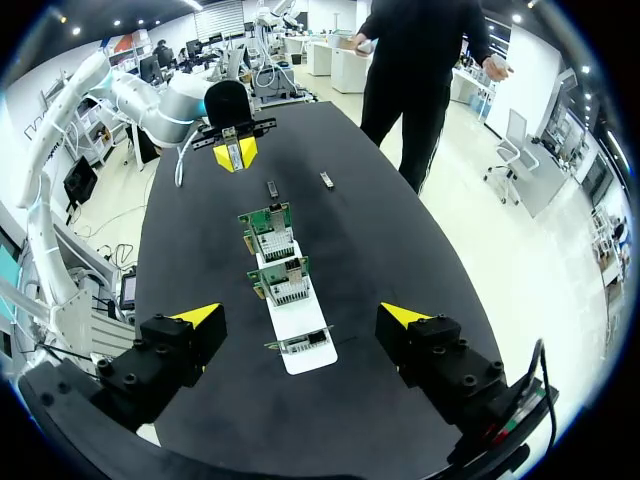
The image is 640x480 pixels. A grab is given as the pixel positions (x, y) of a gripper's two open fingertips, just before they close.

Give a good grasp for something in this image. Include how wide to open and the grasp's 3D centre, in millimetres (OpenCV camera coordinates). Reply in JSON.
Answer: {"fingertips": [[298, 330], [306, 352]], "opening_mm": 37, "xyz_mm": [-8, 159, 281]}

